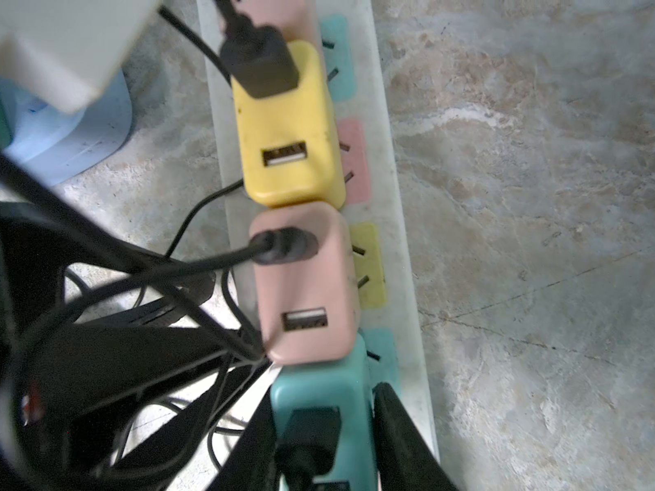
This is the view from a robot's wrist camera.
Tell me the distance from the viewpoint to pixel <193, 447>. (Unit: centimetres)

8.9 centimetres

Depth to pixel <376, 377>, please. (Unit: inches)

4.6 inches

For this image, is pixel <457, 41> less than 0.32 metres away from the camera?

Yes

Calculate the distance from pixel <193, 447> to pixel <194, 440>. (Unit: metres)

0.002 metres

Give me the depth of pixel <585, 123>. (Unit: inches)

5.5 inches

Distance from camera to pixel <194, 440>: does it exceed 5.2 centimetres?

Yes

